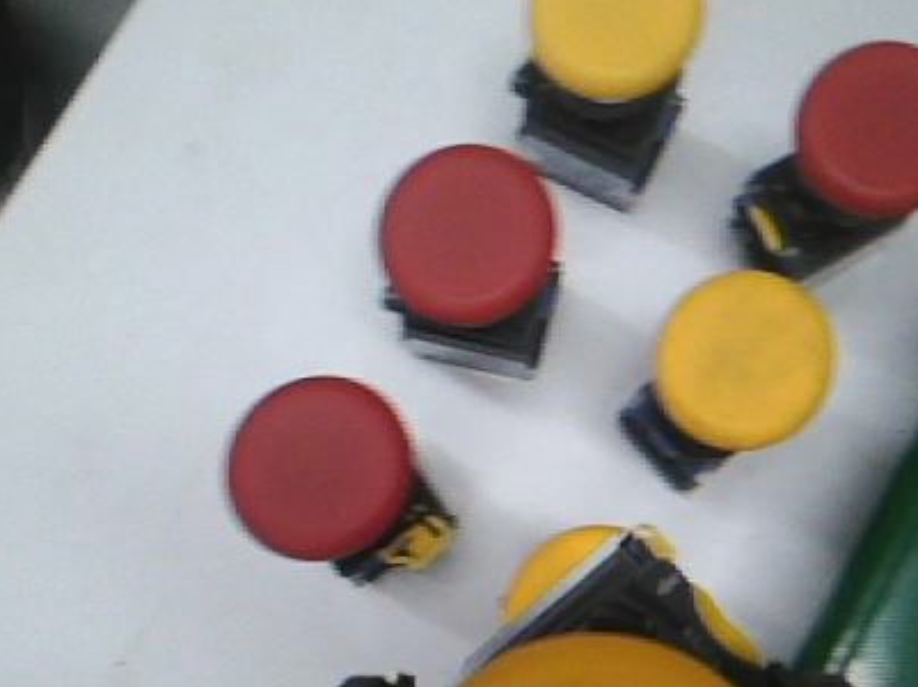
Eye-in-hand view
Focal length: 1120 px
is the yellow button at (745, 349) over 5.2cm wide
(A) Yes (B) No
B
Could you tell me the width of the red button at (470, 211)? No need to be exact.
4cm
